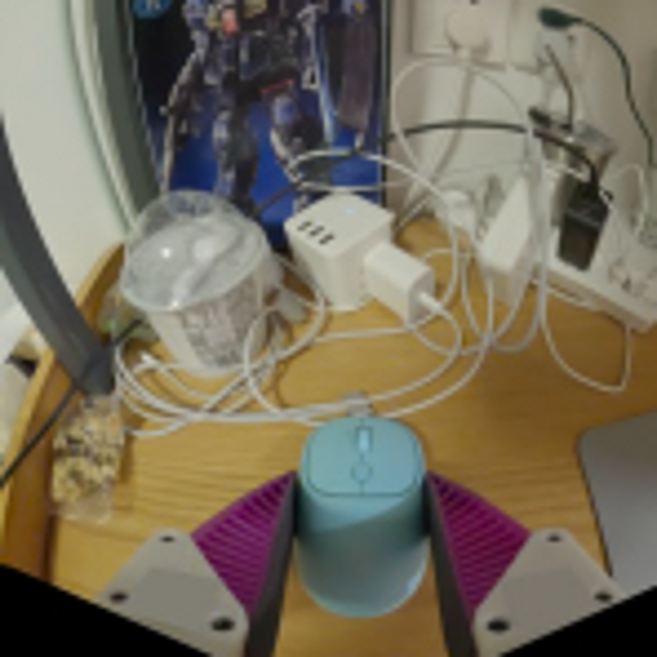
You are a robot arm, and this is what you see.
What's the range from the camera to pixel [344, 623]? Measure in centimeters. A rough figure will do. Answer: About 15 centimeters.
Looking at this photo, is pixel [539, 321] or pixel [330, 530] farther from where the picture was taken? Answer: Pixel [539, 321].
I need to know if pixel [472, 201] is closer than 20 centimeters to the camera. (yes/no) Answer: No.
Of the two, pixel [463, 157] and pixel [517, 388], which is closest to the camera? Answer: Pixel [517, 388].
How far does pixel [144, 375] lie from the point of view of this shot? Measure in centimeters. A rough figure will do. Answer: About 26 centimeters.
